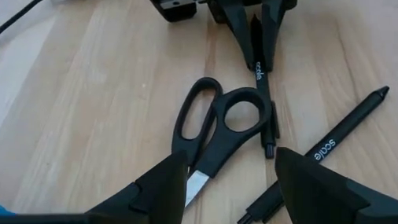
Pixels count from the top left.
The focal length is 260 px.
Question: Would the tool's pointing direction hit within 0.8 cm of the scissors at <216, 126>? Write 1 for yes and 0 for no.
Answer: 0

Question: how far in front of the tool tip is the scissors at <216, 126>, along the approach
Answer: approx. 7.7 cm

